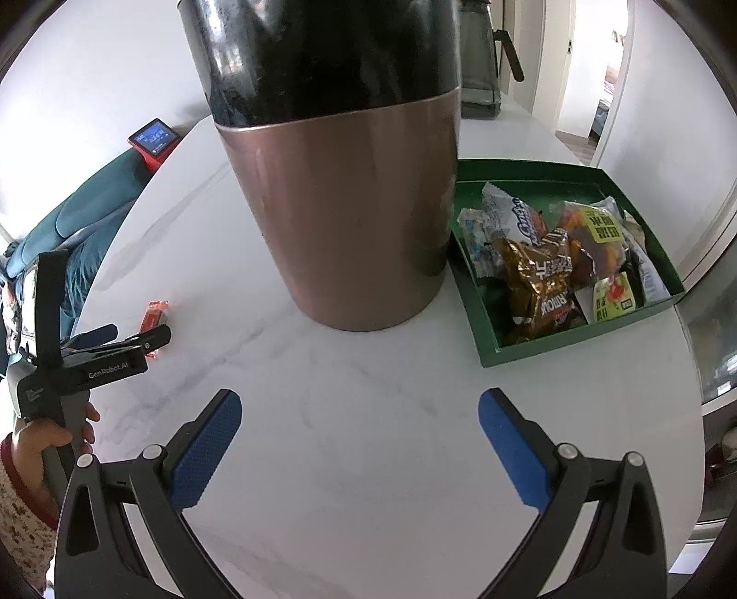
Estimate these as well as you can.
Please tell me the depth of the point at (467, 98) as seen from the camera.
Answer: approximately 36.0 centimetres
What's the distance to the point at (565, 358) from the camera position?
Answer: approximately 18.6 centimetres
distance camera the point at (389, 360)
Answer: approximately 20.5 centimetres
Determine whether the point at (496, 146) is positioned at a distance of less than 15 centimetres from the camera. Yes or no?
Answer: no
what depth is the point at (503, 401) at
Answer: approximately 9.2 centimetres
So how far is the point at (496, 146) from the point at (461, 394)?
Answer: approximately 36.8 centimetres
